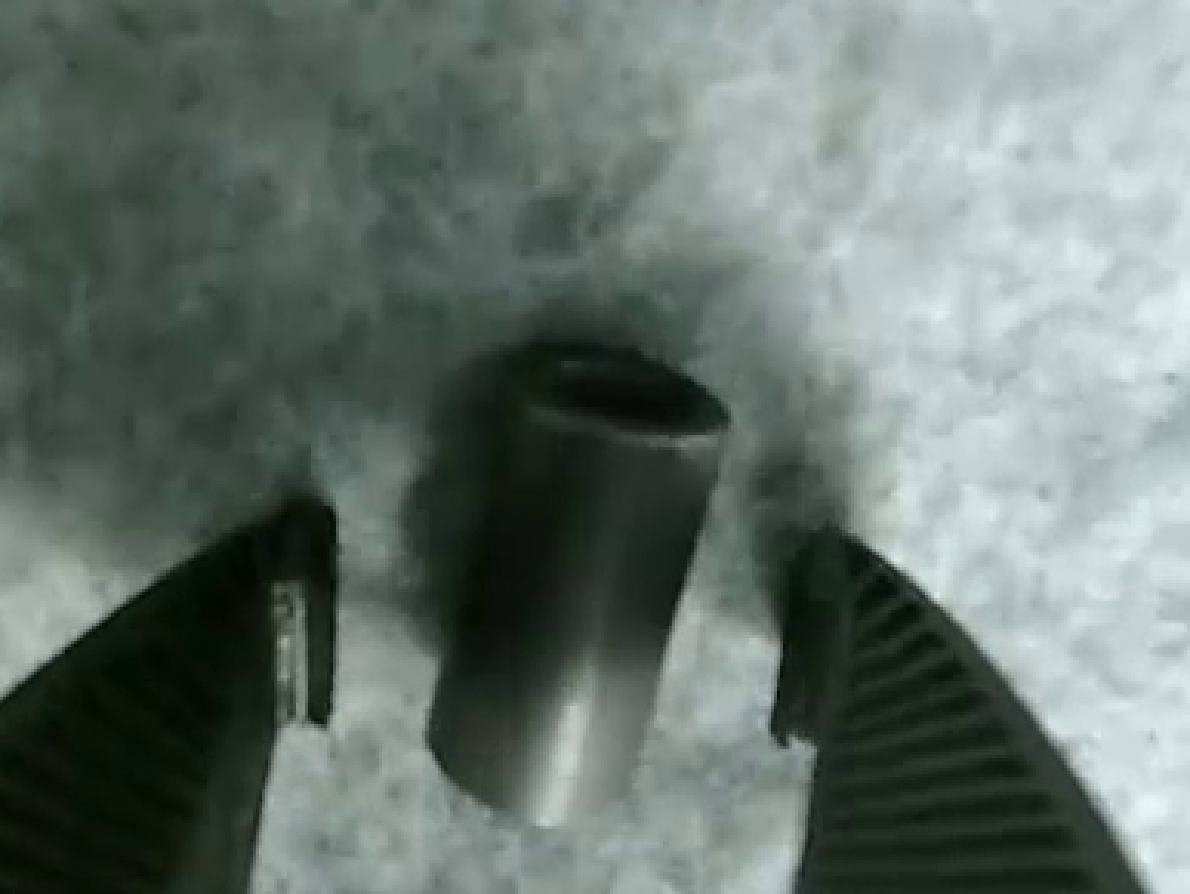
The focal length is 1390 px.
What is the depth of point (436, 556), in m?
0.115
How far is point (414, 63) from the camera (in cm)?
10.1
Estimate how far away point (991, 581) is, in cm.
11.5
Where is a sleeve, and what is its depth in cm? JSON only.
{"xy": [571, 578], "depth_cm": 10.1}
